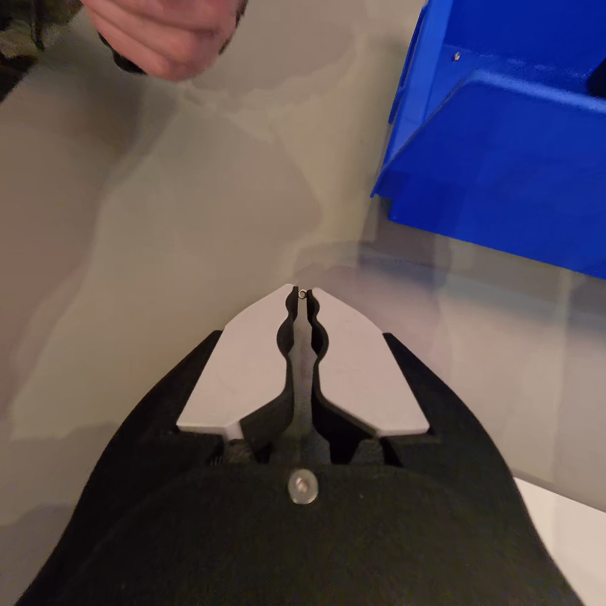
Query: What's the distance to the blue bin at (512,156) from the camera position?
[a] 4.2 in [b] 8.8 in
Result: a
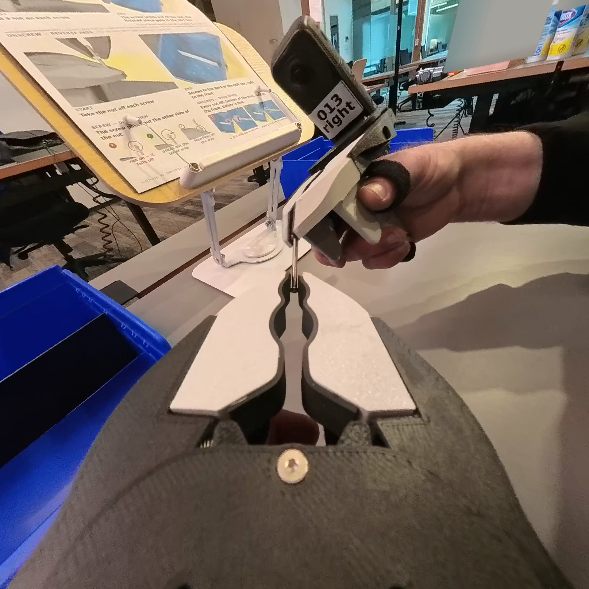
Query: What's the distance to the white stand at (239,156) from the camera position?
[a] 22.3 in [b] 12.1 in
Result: b
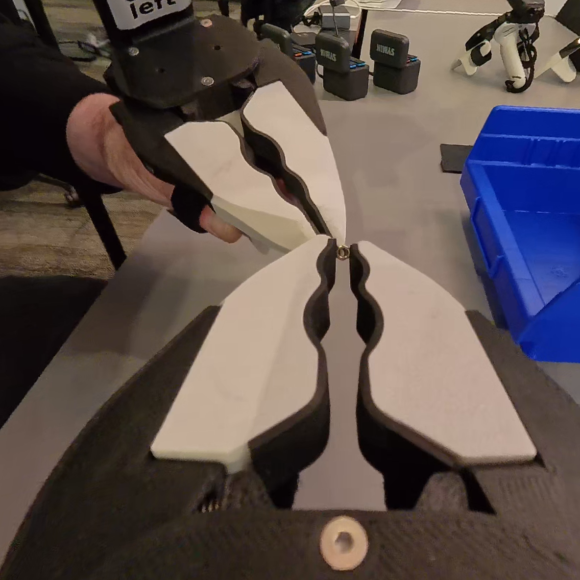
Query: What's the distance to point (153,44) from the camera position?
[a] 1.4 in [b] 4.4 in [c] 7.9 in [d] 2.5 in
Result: c
